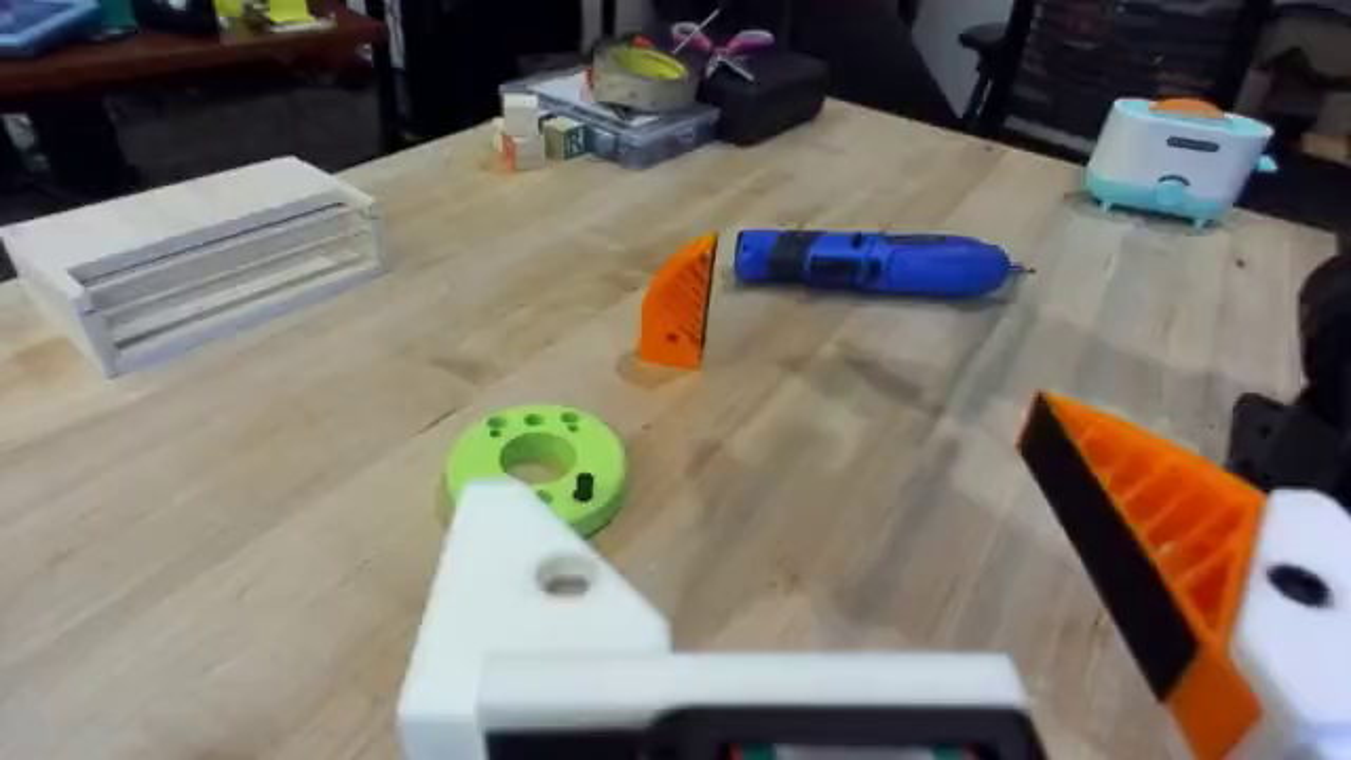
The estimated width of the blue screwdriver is 42 mm.
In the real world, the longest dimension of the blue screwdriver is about 224 mm.
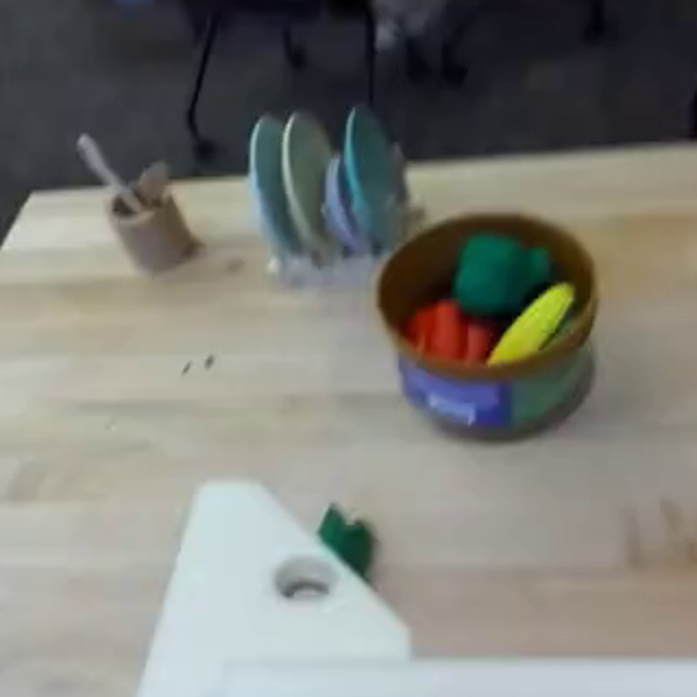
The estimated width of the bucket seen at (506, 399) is 134 mm.
